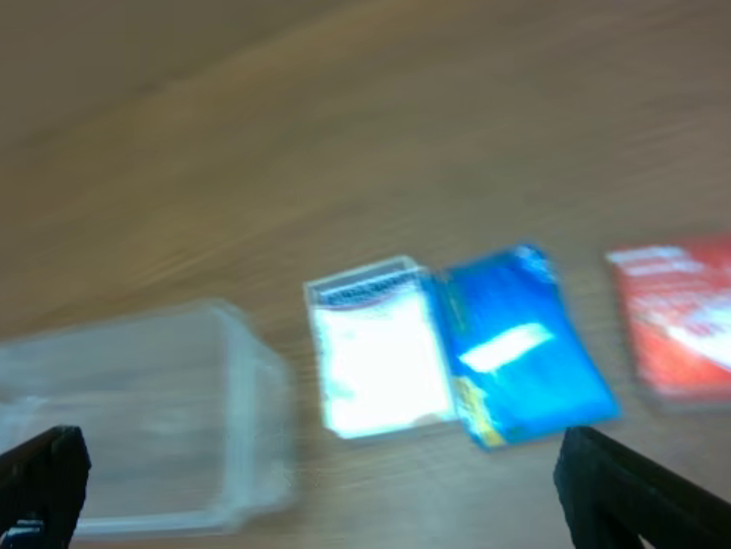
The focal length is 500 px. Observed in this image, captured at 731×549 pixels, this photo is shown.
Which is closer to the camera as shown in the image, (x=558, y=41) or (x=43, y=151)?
(x=558, y=41)

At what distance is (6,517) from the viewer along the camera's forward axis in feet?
0.225

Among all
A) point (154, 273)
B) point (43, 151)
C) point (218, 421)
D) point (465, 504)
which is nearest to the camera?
point (465, 504)

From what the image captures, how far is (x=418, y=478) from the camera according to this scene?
332mm

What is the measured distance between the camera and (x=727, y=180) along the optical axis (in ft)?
1.168

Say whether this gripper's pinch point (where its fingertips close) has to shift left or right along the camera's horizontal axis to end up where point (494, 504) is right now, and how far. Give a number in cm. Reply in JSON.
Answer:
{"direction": "right", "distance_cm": 8.9}

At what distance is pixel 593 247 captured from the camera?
36.2cm

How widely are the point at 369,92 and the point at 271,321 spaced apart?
239 mm

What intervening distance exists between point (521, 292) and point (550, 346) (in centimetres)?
4.0

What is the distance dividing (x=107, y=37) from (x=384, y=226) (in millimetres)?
384

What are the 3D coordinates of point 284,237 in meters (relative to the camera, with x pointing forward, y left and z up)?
(0.439, 0.074, 0.033)

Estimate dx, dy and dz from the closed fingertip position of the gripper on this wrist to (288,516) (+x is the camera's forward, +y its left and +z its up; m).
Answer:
(0.249, 0.045, -0.135)

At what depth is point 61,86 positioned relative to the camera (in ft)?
1.820

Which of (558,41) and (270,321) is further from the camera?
(558,41)

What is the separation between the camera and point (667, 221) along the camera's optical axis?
35.5cm

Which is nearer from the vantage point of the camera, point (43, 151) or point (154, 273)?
point (154, 273)

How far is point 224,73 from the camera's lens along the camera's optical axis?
1.806 ft

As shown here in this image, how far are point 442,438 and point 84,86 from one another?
0.564 metres

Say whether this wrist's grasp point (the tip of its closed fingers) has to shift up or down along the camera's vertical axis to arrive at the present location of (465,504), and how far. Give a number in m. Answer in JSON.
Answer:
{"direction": "down", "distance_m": 0.111}

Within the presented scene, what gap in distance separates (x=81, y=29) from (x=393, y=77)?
0.340m

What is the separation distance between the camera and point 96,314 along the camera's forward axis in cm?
46.4

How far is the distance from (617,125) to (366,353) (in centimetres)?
25.8

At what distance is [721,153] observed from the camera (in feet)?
1.196

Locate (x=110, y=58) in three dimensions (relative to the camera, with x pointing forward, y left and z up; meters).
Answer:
(0.536, 0.293, 0.248)

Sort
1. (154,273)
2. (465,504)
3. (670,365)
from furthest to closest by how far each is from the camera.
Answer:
1. (154,273)
2. (465,504)
3. (670,365)

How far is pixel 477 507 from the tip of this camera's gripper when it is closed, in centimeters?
26.1

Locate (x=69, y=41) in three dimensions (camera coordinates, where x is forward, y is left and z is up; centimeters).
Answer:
(50.7, 32.5, 25.5)
